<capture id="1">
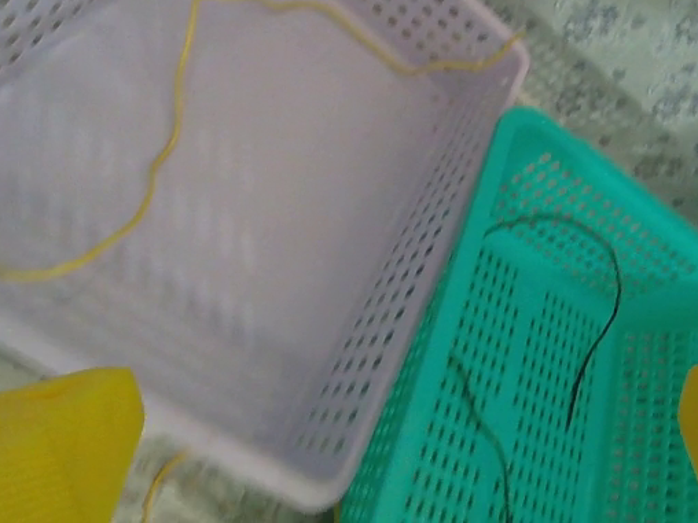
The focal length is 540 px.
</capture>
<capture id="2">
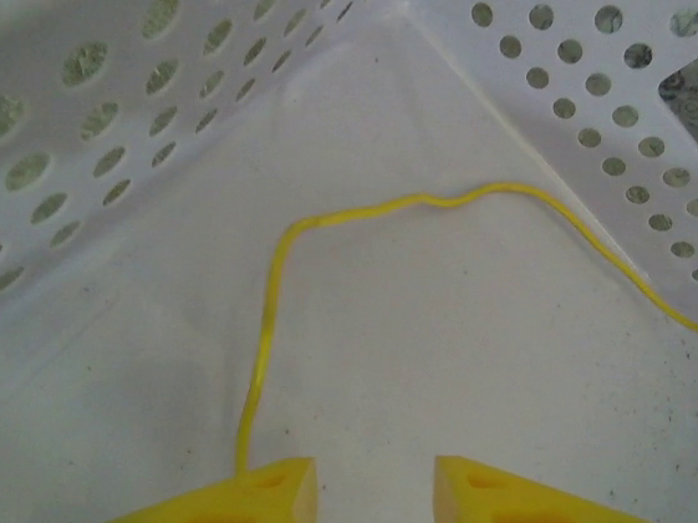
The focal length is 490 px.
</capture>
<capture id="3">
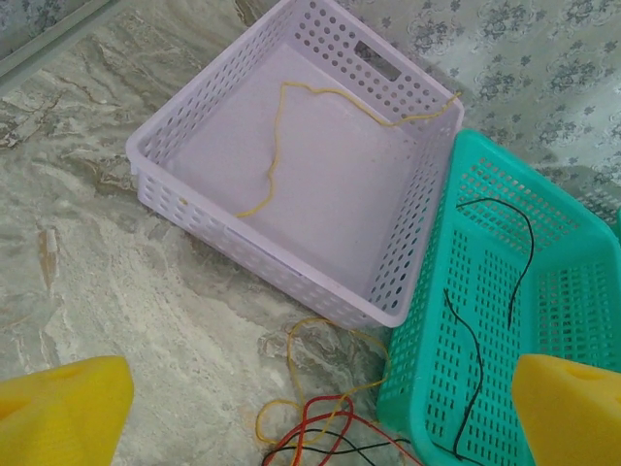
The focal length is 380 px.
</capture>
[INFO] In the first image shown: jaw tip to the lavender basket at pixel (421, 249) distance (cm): 23.5
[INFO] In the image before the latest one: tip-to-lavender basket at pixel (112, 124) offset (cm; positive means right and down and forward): [-4.8, -6.2, 2.5]
